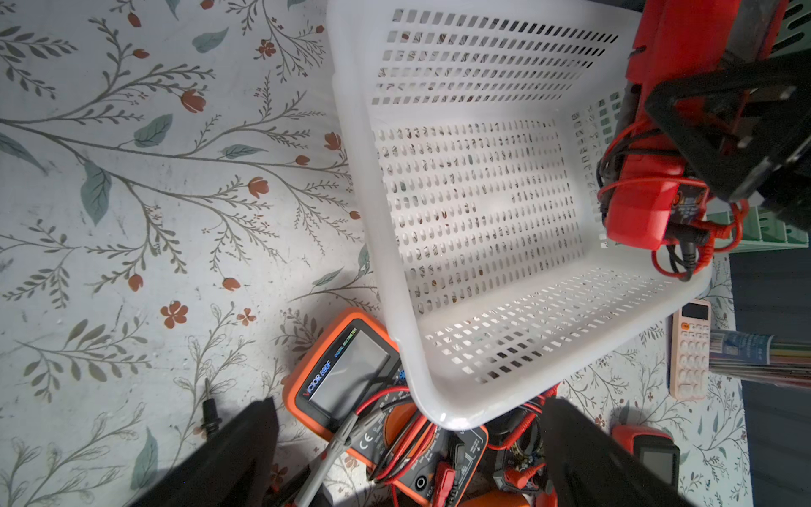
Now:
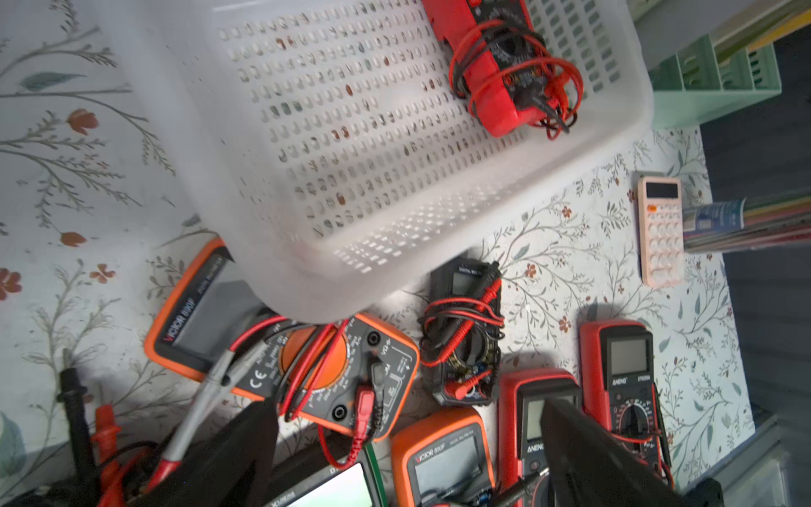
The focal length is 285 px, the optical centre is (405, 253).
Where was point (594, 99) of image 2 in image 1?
hidden
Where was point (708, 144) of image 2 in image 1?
[733, 270]
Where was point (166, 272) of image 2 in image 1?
[293, 323]
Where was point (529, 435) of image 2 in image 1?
out of view
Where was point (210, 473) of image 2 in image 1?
on the gripper
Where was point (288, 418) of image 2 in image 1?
[379, 481]
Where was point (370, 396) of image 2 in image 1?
[452, 474]
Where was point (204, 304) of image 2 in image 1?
[336, 367]
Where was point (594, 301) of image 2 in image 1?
[627, 404]
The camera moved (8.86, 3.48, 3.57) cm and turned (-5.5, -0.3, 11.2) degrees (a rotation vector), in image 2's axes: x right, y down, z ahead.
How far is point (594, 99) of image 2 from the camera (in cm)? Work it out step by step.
Same point in image 1: hidden, so can't triangulate
Estimated depth ≈ 27.0 cm
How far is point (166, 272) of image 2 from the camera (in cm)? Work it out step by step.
Same point in image 1: (293, 323)
Lens distortion: small
Without the rotation = (293, 323) rotated by (5.5, 0.3, -11.2) degrees = (310, 314)
Parallax in x = 310 - 166 = 144 px
Pixels from centre = 310 - 405 = -95 px
Depth = (focal length · move right - pixels from centre · move ahead) / parallax = (285 · 8.86 - (-95) · 3.57) / 144 = (2525.1 - (-339.15)) / 144 = 2864.25 / 144 = 19.9 cm
